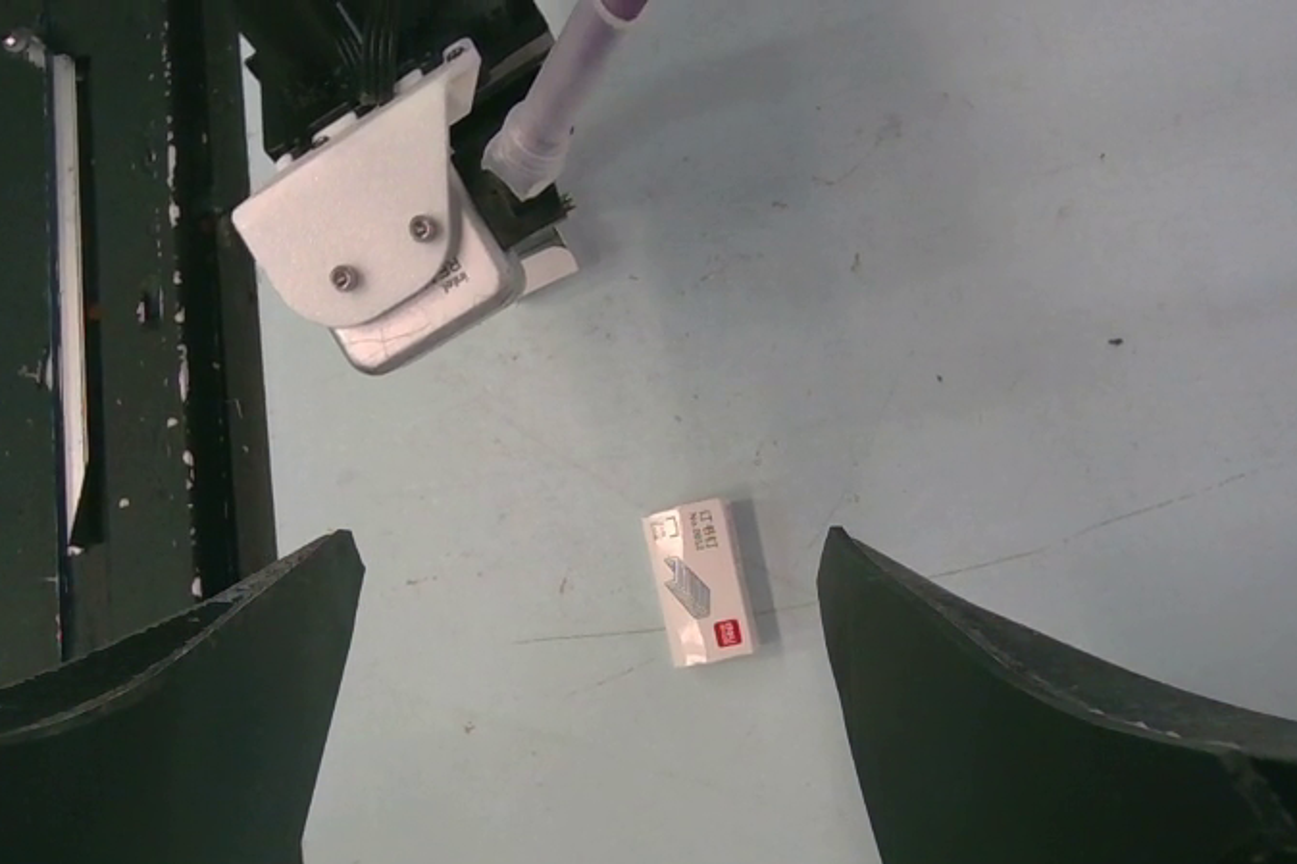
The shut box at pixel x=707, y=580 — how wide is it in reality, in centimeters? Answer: 3.1 cm
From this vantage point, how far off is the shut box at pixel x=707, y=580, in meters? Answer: 0.284 m
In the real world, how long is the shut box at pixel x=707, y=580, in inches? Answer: 2.1 in
